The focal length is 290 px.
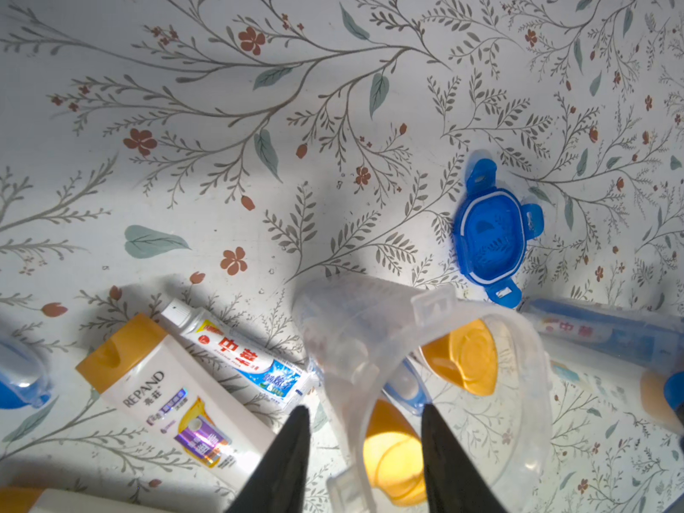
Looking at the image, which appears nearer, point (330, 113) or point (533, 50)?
point (330, 113)

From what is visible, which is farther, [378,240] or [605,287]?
[605,287]

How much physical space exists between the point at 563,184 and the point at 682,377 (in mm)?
196

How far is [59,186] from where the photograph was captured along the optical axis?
16.3 cm

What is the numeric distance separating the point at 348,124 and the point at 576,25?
0.28 m

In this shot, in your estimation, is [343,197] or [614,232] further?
[614,232]

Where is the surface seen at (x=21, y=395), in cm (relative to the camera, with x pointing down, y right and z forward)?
(6.4, -15.7, 15.2)

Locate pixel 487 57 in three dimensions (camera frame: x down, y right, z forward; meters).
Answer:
(-0.167, 0.131, 0.249)

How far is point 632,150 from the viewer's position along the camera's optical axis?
1.080ft

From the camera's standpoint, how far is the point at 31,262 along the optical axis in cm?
16.1

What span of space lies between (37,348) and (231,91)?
6.78 inches

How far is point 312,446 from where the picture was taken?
219mm

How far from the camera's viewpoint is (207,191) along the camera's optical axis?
7.29 inches

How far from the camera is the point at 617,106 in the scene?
1.031ft

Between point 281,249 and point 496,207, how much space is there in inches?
7.75

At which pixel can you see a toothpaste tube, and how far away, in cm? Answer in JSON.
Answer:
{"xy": [240, 355], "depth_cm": 18.1}

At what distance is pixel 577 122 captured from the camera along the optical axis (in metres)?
0.29

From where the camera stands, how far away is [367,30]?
0.21 meters
